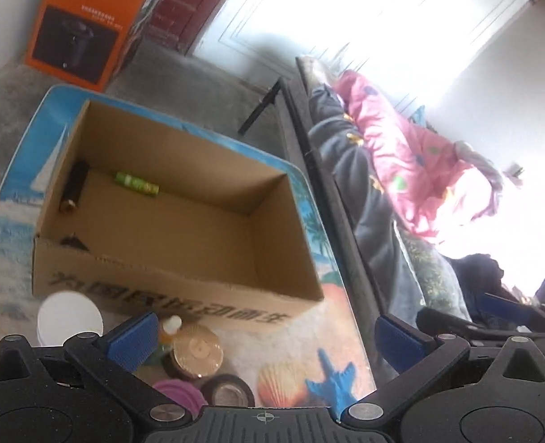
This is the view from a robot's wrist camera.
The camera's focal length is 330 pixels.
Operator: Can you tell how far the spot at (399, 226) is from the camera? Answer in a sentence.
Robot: I'd say 76 cm.
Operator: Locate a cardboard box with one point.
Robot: (159, 287)
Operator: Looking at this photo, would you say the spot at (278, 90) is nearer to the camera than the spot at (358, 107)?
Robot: no
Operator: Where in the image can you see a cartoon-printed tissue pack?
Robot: I can't find the cartoon-printed tissue pack in this picture.
